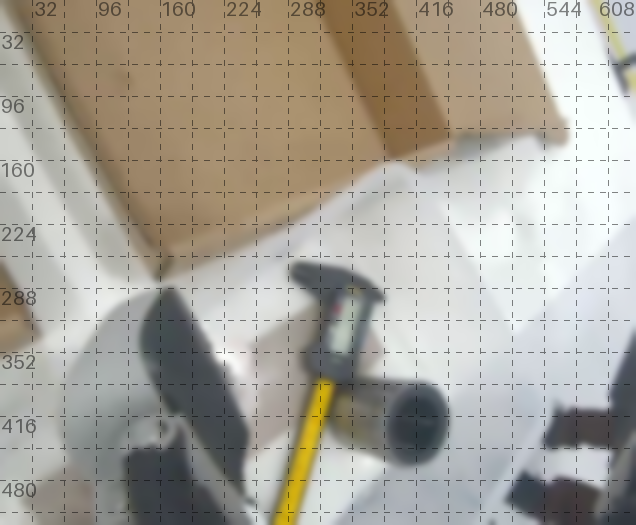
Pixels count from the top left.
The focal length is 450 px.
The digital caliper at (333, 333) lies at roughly 29.7 cm from the camera.
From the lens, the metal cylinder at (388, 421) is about 24.1 cm away.
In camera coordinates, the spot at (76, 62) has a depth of 28.4 cm.
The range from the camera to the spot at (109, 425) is 9.6 cm.
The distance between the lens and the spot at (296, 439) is 29.2 cm.
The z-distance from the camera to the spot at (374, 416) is 24.8 cm.
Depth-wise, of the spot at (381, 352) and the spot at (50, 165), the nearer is the spot at (50, 165).
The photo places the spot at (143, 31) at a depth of 30.3 cm.
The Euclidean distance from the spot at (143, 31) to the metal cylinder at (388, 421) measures 27.9 cm.
